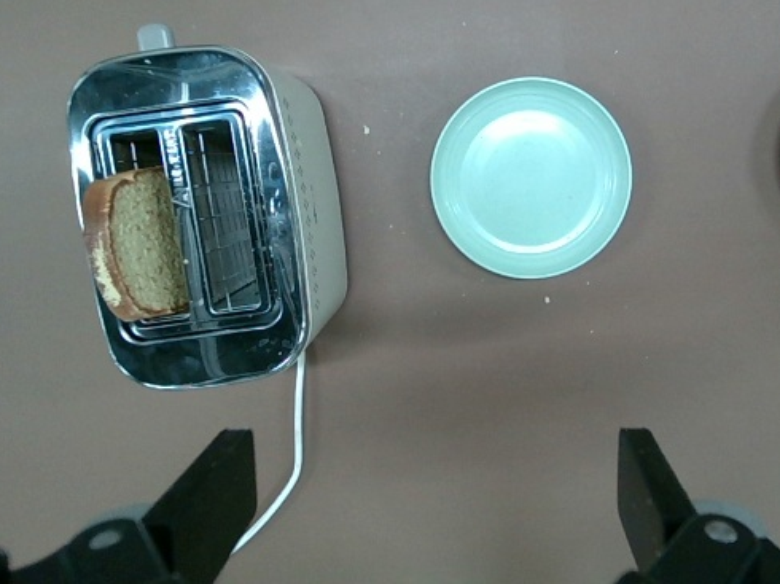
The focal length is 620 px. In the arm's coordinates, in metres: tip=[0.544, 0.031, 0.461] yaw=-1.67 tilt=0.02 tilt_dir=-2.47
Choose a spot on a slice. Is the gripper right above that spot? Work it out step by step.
Slice: at (131, 237)
Going straight down, the gripper lands at: (461, 224)
Gap right in the image ≈ -0.221 m
Gap up in the image ≈ 0.021 m (measured in the arm's xy plane; from this camera angle, the point appears below the landing spot)
Image right, in the arm's axes = (cos(yaw), sin(yaw)) = (cos(-1.67), sin(-1.67)) = (-0.099, -0.995)
Image up, in the arm's axes = (-sin(yaw), cos(yaw)) = (0.995, -0.099)
Move = gap right × image right + gap up × image up = -0.221 × (-0.099, -0.995) + 0.021 × (0.995, -0.099) = (0.043, 0.218) m
Goal = tip + move = (0.544, 0.031) + (0.043, 0.218) = (0.587, 0.249) m
Length of the move = √(0.043² + 0.218²) = 0.222 m
Lined up (within 0.02 m)? 0.222 ≥ 0.02, so no
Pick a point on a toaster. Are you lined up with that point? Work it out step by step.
Toaster: at (234, 129)
Going straight down, the gripper lands at: (461, 224)
Gap right in the image ≈ -0.156 m
Gap up in the image ≈ 0.093 m
Image right, in the arm's axes = (cos(yaw), sin(yaw)) = (cos(-1.67), sin(-1.67)) = (-0.099, -0.995)
Image up, in the arm's axes = (-sin(yaw), cos(yaw)) = (0.995, -0.099)
Move = gap right × image right + gap up × image up = -0.156 × (-0.099, -0.995) + 0.093 × (0.995, -0.099) = (0.108, 0.146) m
Goal = tip + move = (0.544, 0.031) + (0.108, 0.146) = (0.652, 0.177) m
Length of the move = √(0.108² + 0.146²) = 0.182 m
Lined up (within 0.02 m)? 0.182 ≥ 0.02, so no
